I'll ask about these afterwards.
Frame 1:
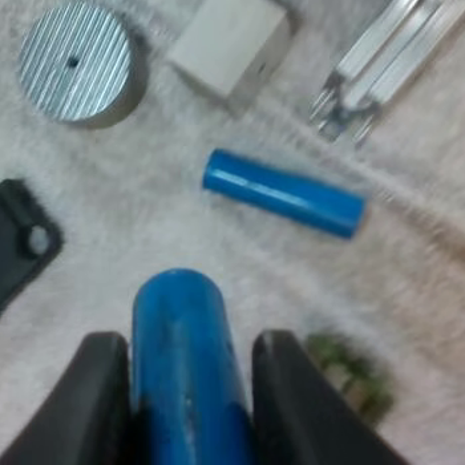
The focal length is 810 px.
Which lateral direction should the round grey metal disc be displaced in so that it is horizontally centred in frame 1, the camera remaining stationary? right
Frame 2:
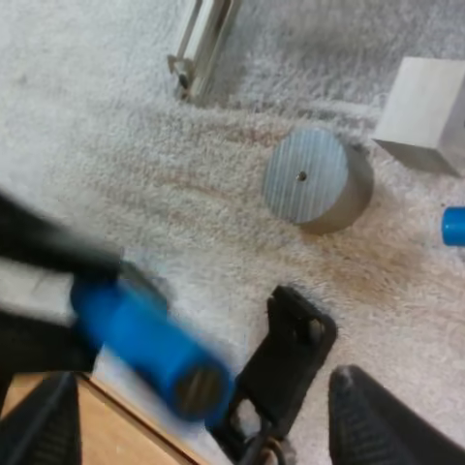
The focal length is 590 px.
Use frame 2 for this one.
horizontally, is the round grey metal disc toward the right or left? right
